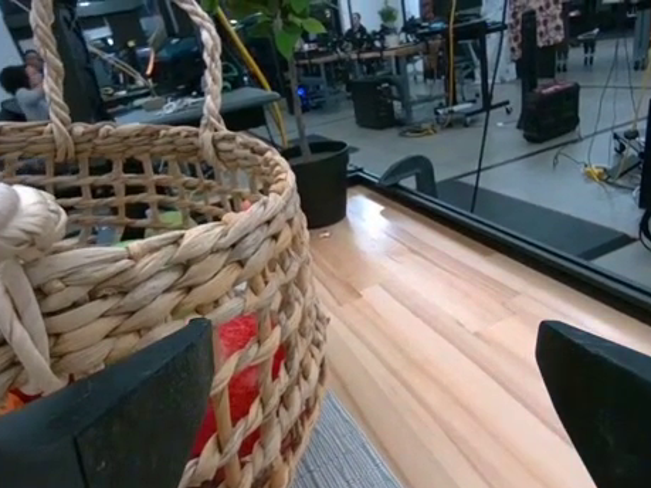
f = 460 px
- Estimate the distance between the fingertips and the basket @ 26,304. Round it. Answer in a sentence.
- Distance is 9 cm.
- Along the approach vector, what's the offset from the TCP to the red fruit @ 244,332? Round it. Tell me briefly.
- 5 cm from the fingertips.
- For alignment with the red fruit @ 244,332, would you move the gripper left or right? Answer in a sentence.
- For the red fruit @ 244,332, it's left.
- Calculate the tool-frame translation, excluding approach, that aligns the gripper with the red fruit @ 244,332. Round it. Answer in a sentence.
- Move the gripper 5 cm to the left and 3 cm down.
